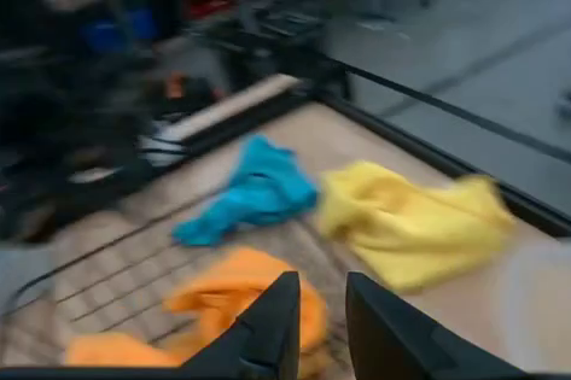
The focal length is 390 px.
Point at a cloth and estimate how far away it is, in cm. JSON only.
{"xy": [425, 233], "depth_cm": 40.3}
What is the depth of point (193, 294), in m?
0.38
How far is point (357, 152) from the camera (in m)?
0.61
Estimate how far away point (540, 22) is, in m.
2.54
